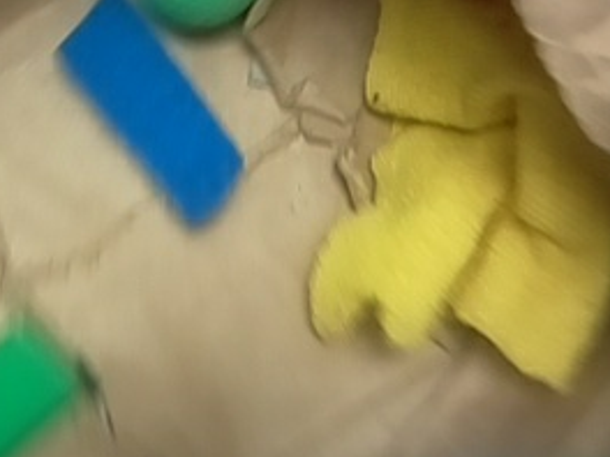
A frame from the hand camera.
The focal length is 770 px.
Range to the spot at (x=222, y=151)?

I'd estimate 22.8 centimetres.

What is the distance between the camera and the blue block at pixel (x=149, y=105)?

22.3 centimetres.

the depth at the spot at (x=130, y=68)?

That's 22.2 centimetres.

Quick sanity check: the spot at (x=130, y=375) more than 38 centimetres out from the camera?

Nope.

